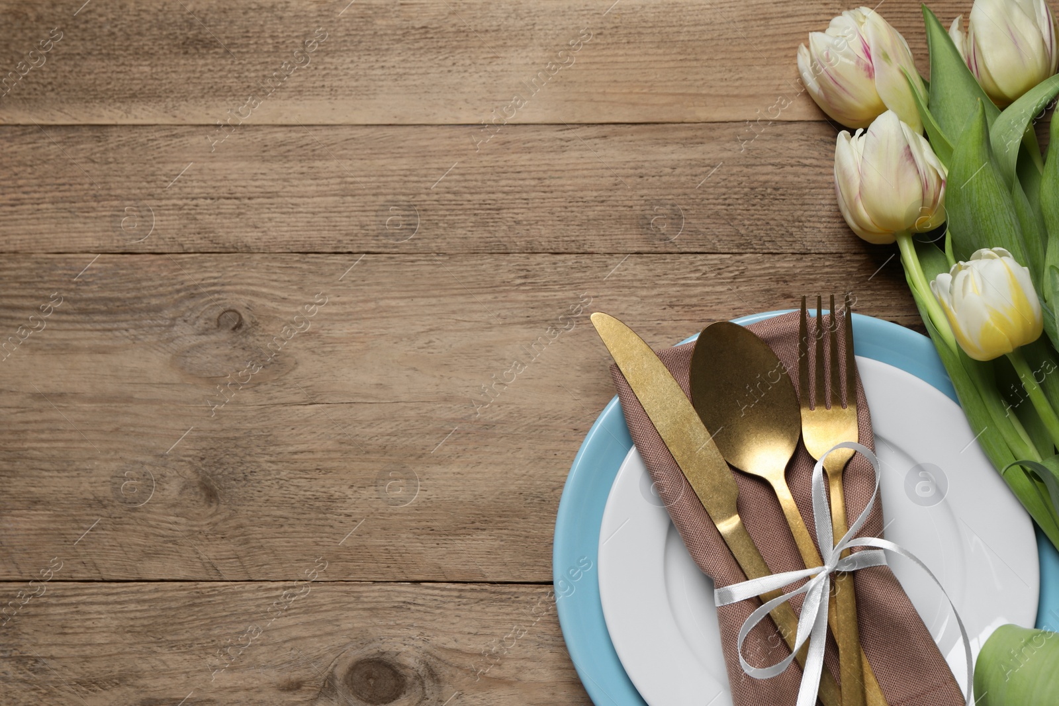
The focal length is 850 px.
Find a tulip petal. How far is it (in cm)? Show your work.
Pixel: (893, 68)
Edge pixels: (873, 10), (916, 132)
Size in the image = √((916 − 873)² + (132 − 10)²) = 129 px
Real size ≈ 5.5 cm
Distance from the camera = focal length × real size / size in the image = 850 × 5.5 / 129 = 36.2 cm
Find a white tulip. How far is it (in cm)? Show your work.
Pixel: (889, 181)
Edge pixels: (868, 129), (910, 231)
Size in the image = √((910 − 868)² + (231 − 129)²) = 110 px
Real size ≈ 4.5 cm
Distance from the camera = focal length × real size / size in the image = 850 × 4.5 / 110 = 34.8 cm
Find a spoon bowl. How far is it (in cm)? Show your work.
Pixel: (746, 399)
Edge pixels: (712, 325), (780, 480)
Size in the image = √((780 − 712)² + (480 − 325)²) = 169 px
Real size ≈ 6.9 cm
Distance from the camera = focal length × real size / size in the image = 850 × 6.9 / 169 = 34.7 cm
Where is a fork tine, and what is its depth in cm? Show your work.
Pixel: (850, 356)
Edge pixels: (848, 292), (852, 407)
Size in the image = √((852 − 848)² + (407 − 292)²) = 115 px
Real size ≈ 4.7 cm
Distance from the camera = focal length × real size / size in the image = 850 × 4.7 / 115 = 34.7 cm
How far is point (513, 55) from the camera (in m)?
0.405
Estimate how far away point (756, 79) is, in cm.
40.1
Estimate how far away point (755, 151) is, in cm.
39.7
